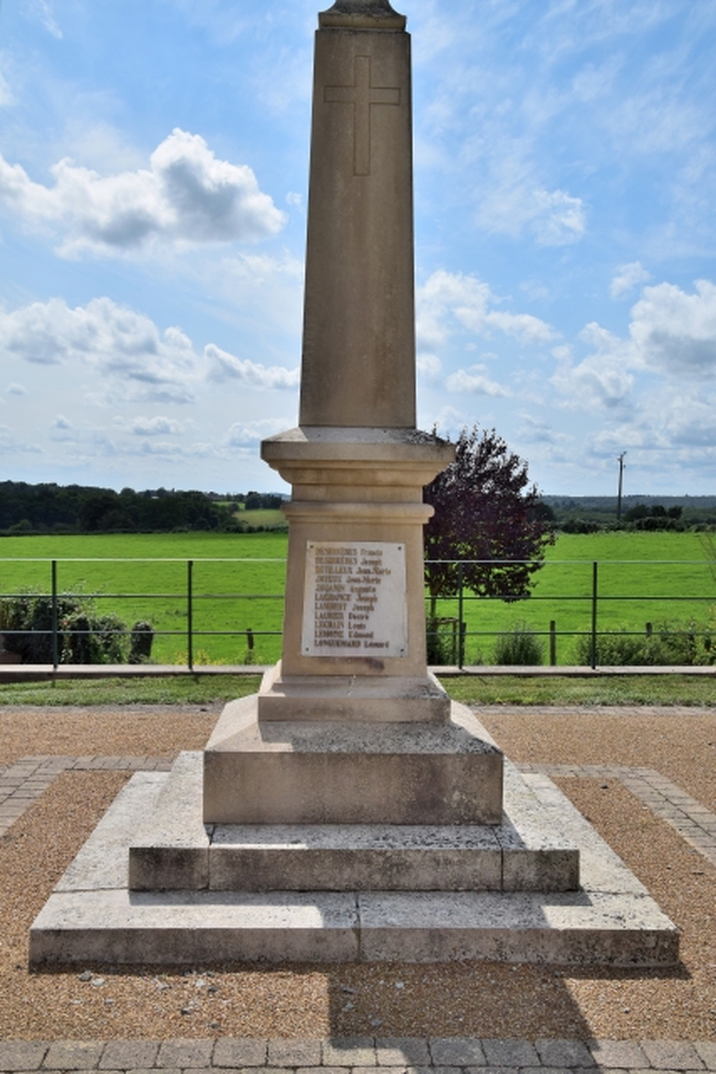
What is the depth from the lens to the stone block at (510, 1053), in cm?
294.9
